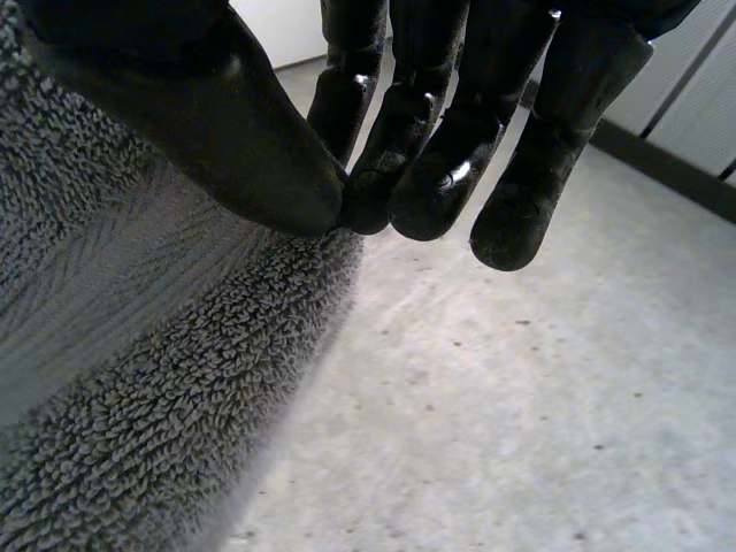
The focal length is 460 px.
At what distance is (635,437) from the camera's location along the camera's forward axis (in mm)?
602

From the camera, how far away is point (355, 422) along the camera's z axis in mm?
573

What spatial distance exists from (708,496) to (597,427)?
0.143 meters

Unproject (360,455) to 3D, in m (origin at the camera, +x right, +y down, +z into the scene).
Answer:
(-0.004, 0.222, 0.545)

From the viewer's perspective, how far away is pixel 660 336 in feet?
2.379

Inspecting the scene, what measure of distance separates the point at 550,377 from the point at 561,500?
169mm

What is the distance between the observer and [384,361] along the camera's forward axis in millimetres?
638

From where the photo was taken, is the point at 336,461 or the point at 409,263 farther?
the point at 409,263

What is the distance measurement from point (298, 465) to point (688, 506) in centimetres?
47.7

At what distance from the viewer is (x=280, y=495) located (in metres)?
0.505

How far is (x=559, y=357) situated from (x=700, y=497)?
0.230 metres

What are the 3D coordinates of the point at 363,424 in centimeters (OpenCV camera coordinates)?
(0.0, 19.3, 57.1)

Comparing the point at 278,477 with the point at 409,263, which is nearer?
the point at 278,477

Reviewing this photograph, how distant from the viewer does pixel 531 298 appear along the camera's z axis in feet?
2.458

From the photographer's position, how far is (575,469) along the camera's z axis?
564 mm

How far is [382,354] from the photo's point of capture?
2.116ft

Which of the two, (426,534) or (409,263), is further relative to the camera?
(409,263)

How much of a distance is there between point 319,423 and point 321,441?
0.073 feet

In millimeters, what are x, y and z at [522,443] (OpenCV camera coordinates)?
(204, 220, 579)

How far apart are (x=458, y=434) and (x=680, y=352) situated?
40.8cm

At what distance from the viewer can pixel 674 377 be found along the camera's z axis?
0.674 meters
